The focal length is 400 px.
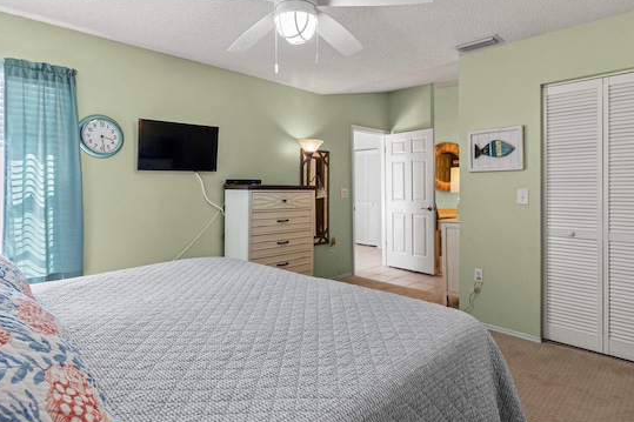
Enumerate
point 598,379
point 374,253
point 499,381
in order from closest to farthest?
point 499,381, point 598,379, point 374,253

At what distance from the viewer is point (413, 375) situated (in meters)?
1.06

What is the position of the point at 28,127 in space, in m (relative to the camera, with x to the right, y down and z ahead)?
(-2.02, -0.58, 2.77)

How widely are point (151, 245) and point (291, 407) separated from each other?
2.92 metres

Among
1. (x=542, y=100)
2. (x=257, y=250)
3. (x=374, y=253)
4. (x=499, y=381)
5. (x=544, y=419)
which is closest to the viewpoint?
(x=499, y=381)

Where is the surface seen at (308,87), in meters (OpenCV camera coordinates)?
(-0.10, -1.43, 4.63)

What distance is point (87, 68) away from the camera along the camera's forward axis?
3059mm

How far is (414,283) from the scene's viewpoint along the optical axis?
497 cm

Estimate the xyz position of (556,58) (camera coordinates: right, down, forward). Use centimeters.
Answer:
(177, -113, 297)

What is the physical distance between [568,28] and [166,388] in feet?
11.2

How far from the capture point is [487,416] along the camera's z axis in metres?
1.24

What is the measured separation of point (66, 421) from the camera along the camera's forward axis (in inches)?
21.0

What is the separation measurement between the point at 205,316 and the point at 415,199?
455cm

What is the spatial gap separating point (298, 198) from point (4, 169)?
234 centimetres

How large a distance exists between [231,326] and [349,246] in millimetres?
4067

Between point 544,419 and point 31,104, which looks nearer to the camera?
point 544,419

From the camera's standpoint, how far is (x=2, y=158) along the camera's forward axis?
2.71 m

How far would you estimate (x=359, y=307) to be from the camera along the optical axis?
5.11 ft

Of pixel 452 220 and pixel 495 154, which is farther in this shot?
pixel 452 220

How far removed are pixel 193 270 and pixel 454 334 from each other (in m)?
1.39

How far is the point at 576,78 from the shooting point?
2.88m

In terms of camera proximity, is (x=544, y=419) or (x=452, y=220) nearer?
(x=544, y=419)

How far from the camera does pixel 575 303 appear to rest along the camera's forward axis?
2.97 m
